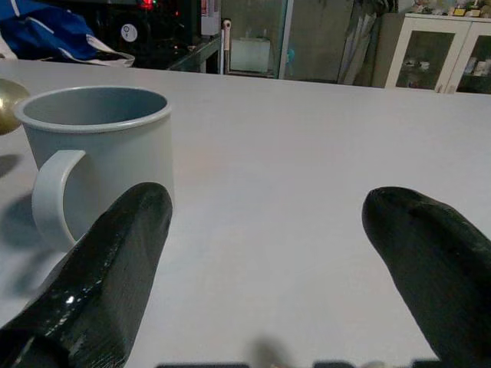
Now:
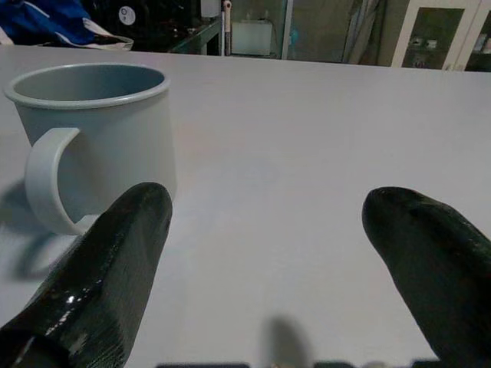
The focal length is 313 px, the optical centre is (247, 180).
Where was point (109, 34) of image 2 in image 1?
[111, 51]
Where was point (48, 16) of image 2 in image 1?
[52, 32]
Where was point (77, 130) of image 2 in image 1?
[83, 153]
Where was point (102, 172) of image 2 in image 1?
[105, 192]
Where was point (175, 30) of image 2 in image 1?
[175, 47]
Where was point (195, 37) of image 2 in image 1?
[195, 55]
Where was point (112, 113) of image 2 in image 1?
[117, 137]
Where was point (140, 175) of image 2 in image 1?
hidden
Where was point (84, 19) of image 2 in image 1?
[88, 35]
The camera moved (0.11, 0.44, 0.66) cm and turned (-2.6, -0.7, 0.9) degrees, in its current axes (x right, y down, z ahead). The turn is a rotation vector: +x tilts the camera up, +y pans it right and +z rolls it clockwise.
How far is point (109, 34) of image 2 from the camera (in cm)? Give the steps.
Match in image 1: (111, 51)
Lens distortion: small
With the camera's turn undone = (111, 51) rotated by (2.6, 0.7, -0.9) degrees = (111, 37)
Shift in y = 37 − 34 = 3 px, too small to triangulate
Estimated depth ≈ 81.1 cm
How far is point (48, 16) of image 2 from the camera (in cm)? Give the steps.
Match in image 1: (52, 32)
Lens distortion: small
With the camera's turn undone = (52, 32) rotated by (2.6, 0.7, -0.9) degrees = (51, 19)
Shift in x = 51 − 48 = 3 px, too small to triangulate
Estimated depth ≈ 78.4 cm
